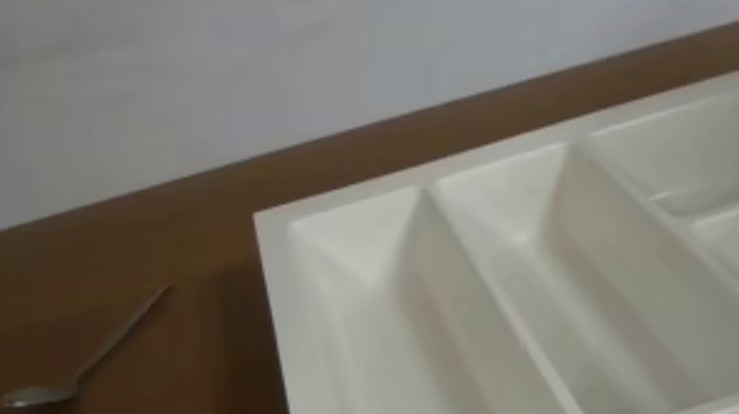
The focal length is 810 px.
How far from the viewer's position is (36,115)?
0.584 m

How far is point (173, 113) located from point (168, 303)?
0.593ft

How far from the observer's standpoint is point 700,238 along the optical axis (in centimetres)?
33.1

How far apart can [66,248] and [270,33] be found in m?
0.208

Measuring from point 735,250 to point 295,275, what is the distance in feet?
0.654

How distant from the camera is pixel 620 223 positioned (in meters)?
0.382

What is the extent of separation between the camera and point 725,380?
304 millimetres

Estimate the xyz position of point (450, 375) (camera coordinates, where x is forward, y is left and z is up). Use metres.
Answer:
(0.364, -0.037, -0.077)

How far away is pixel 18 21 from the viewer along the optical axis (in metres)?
0.556

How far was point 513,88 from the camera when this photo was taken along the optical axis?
2.077 ft

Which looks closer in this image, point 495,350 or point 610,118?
point 495,350

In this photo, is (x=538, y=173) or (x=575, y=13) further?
(x=575, y=13)

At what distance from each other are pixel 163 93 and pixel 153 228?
0.332 feet

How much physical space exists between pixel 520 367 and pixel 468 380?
0.062m

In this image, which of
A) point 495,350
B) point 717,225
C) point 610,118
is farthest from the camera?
point 610,118

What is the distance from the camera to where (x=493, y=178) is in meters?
0.437

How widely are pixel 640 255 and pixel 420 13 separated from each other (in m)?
0.301

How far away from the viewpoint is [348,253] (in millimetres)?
424

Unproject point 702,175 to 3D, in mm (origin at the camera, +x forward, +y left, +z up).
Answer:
(468, -191, 17)

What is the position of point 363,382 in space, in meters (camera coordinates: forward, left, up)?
(0.372, 0.003, -0.082)

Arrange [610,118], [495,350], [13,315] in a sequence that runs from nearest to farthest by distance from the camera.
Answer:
1. [495,350]
2. [610,118]
3. [13,315]

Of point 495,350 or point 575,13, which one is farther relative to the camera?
point 575,13

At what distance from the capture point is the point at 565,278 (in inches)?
16.28
